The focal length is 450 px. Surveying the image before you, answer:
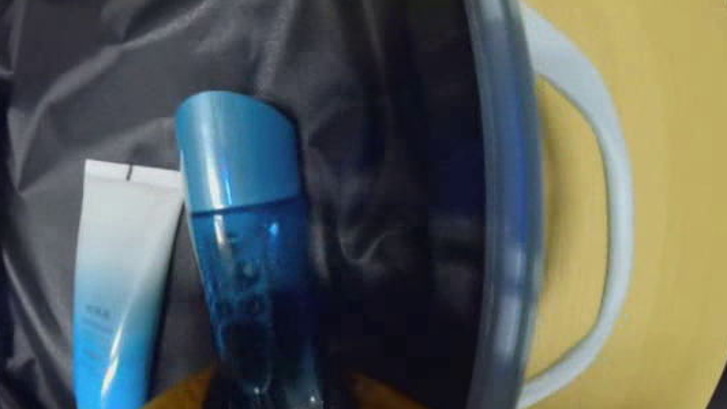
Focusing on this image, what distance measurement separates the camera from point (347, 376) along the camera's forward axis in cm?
12.6

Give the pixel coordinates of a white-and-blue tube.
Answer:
[115, 296]

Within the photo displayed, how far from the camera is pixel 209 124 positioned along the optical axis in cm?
11.4

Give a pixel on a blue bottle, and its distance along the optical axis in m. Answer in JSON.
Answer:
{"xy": [251, 267], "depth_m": 0.118}

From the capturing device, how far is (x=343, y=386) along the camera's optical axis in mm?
122

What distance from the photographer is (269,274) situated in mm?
120

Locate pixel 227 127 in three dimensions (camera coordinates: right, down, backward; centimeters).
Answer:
(-3.6, -2.4, -11.5)

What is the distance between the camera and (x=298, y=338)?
0.406 feet

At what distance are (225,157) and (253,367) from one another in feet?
0.22

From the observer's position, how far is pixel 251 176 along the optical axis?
0.12m

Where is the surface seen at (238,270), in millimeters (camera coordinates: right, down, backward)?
(-33, 20, -117)

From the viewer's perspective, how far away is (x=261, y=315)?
0.12m

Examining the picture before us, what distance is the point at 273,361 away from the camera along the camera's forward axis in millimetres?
120
